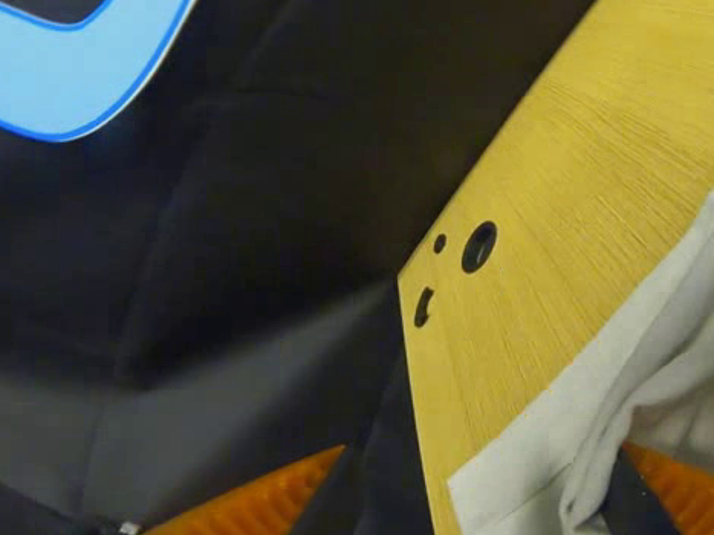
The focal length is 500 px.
[INFO] depth diff point (566,0) - the yellow-tan wood-grain table at (613,123) (millimeters): 79
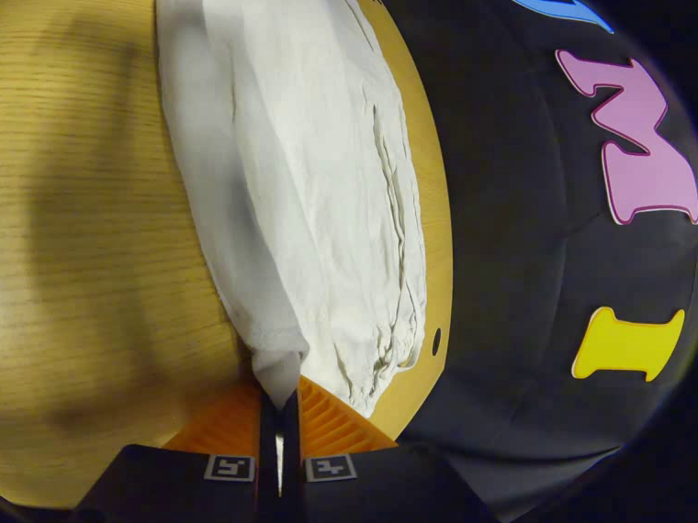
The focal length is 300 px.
[INFO] depth diff point (468,415) - point (97,85) (millimeters): 530
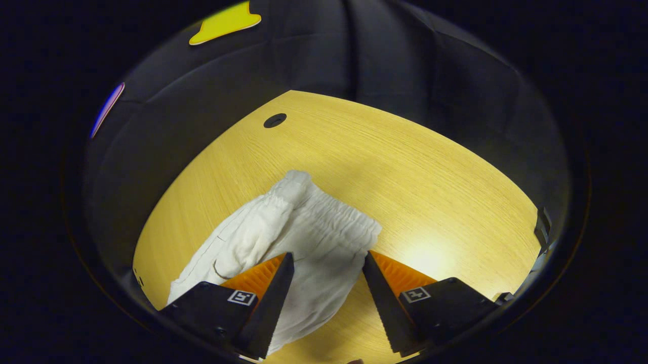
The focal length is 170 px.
[INFO] depth diff point (303,170) - point (244,235) (millimeters): 66
